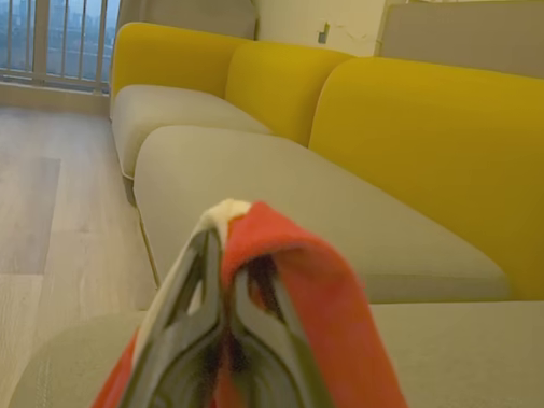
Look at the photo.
[request] Who's closer to the camera, point <242, 174> or point <59, 178>?
[reply] Point <242, 174>
[request] Which is nearer in depth, point <178, 81> or point <296, 155>?
[reply] Point <296, 155>
[request] i need the depth for point <274, 11>
(in centimetres) Say it as you would aloud.
[reply] Three hundred twenty-seven centimetres
[request] Find the distance between point <178, 81> and point <59, 178>. (in centimetres) Say it as you would aloud.
[reply] One hundred six centimetres
